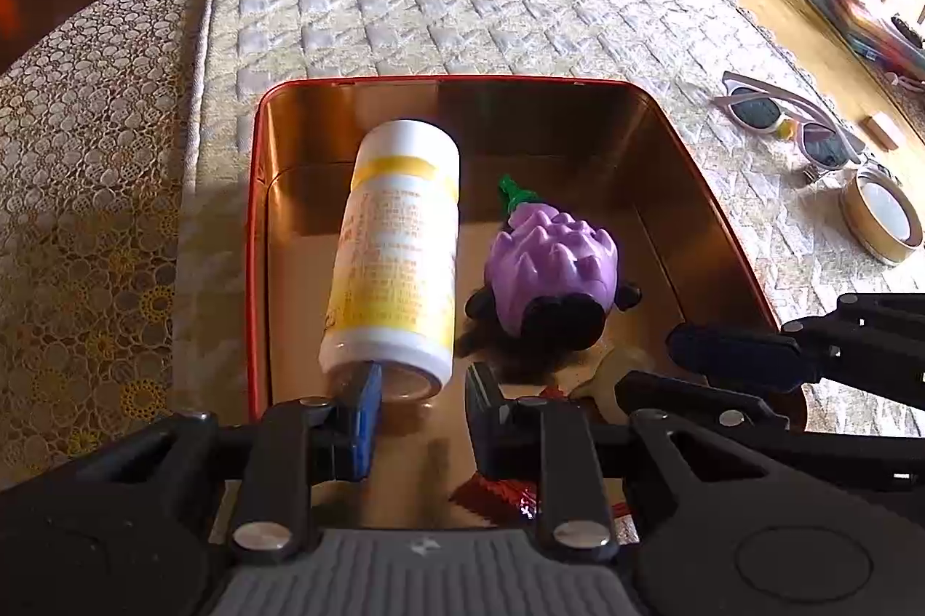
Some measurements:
Can the hand, opened 8 centimetres, get around the white bottle at (390, 304)? (yes/no) yes
Say the depth of the white bottle at (390, 304). I need it in centimetres. Use a full sentence. In camera coordinates, the white bottle at (390, 304) has a depth of 17.0 centimetres.
